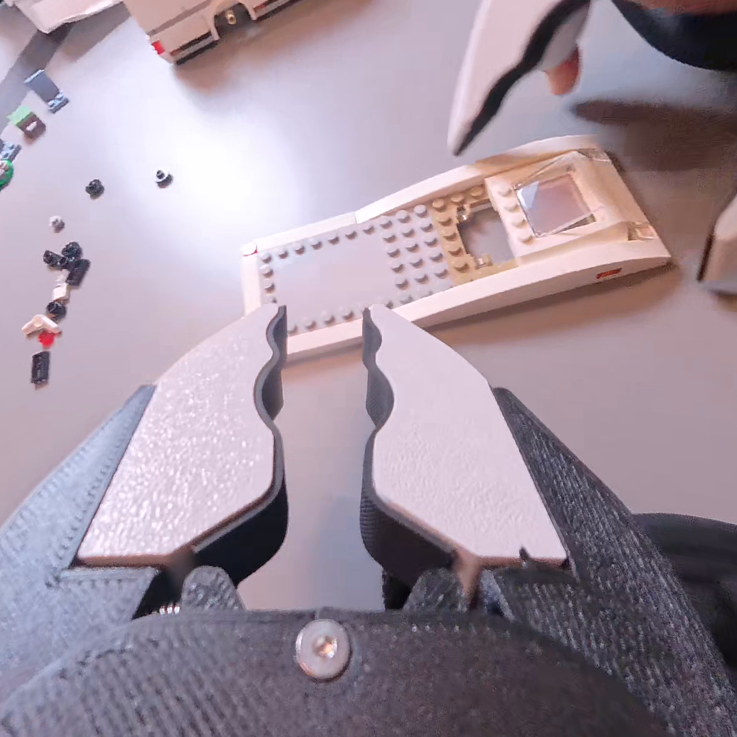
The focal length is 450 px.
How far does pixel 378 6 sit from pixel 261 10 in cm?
8.3

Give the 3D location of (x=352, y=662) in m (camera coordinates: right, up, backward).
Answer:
(-0.002, -0.032, -0.051)

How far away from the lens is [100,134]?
28.1cm

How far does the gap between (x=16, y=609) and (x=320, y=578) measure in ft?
0.365

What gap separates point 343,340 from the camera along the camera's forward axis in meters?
0.181

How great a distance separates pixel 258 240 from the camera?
21.1 centimetres

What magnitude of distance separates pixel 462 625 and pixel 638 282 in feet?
0.514

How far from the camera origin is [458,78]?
0.230 m

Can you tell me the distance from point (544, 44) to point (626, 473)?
14.8 centimetres

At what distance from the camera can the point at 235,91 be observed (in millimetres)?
266

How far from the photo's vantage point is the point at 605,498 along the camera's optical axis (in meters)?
0.077

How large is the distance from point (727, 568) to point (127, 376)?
0.220 m

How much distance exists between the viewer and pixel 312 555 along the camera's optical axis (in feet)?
0.518

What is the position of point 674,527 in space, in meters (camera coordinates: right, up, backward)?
(0.079, -0.041, -0.131)

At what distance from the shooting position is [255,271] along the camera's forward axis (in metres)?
0.203

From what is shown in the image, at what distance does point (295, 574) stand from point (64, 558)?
10.7 cm

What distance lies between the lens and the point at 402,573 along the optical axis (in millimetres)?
77

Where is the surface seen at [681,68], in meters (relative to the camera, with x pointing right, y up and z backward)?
(0.134, 0.132, -0.203)
